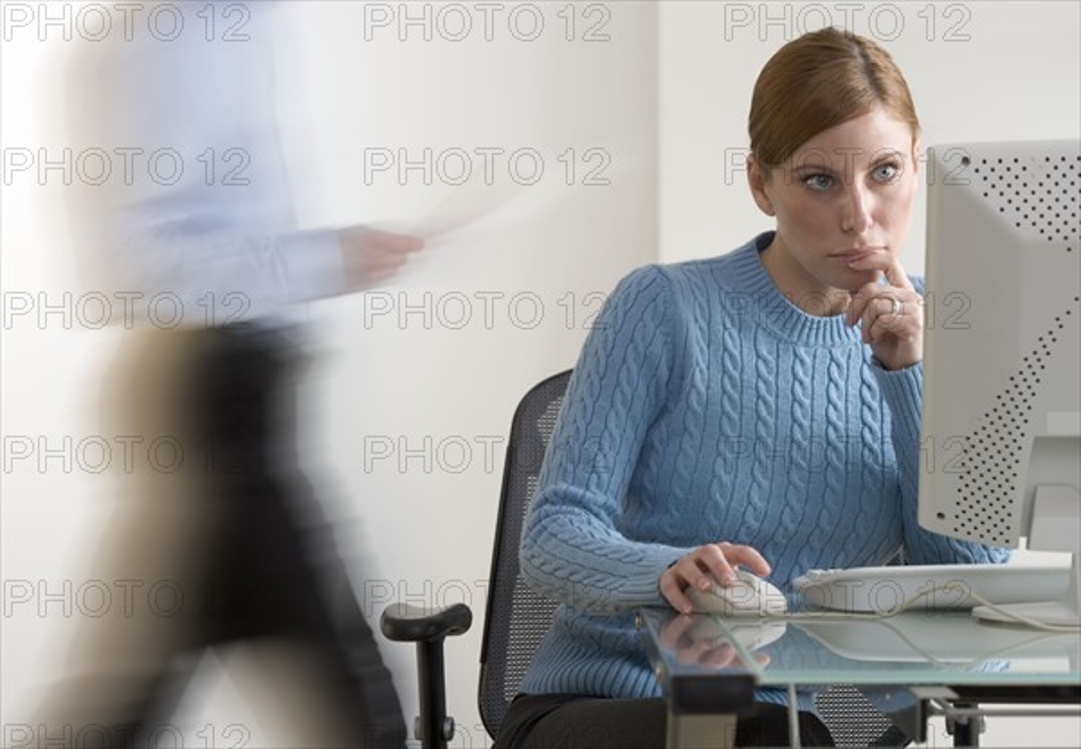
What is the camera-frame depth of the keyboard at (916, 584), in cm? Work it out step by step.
Edge pixels: (799, 593), (1069, 581)
True size parallel to the image plane ≈ 21.7 cm
Size in the image = √((1069 - 799)² + (593 - 581)²) = 270 px
Focal length ≈ 2640 px
Distance from the camera = focal length × true size / size in the image = 2640 × 21.7 / 270 = 212.2 cm
